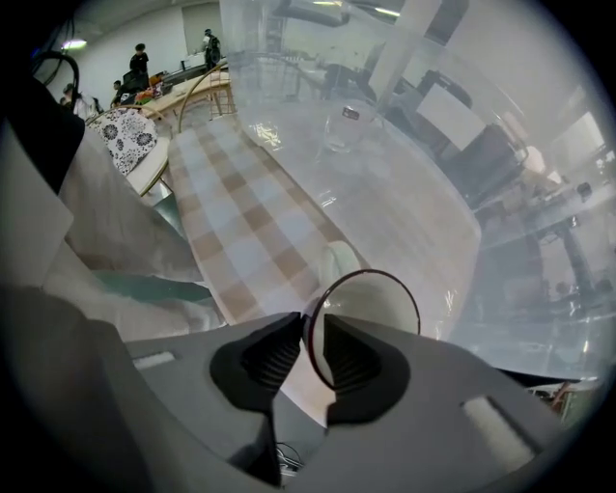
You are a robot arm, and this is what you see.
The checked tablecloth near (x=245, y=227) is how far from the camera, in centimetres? 17.5 cm
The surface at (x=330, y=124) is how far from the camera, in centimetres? 28.7 cm
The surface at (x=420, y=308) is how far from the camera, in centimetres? 17.2 cm
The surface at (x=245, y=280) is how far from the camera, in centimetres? 15.5 cm
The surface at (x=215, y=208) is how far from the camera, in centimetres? 17.7 cm
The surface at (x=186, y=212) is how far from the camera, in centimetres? 16.8 cm
